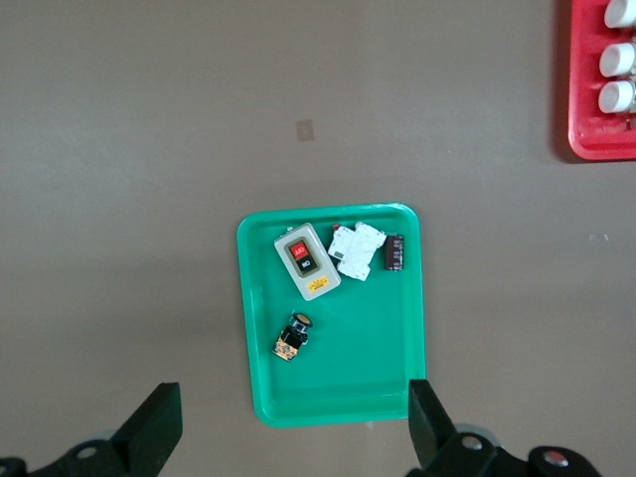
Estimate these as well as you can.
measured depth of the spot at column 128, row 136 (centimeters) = 55.9
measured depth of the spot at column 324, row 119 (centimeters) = 55.8
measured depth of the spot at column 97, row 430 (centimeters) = 61.6
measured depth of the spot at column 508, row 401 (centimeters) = 61.4
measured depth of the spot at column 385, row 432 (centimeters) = 61.9
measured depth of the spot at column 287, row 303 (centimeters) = 58.9
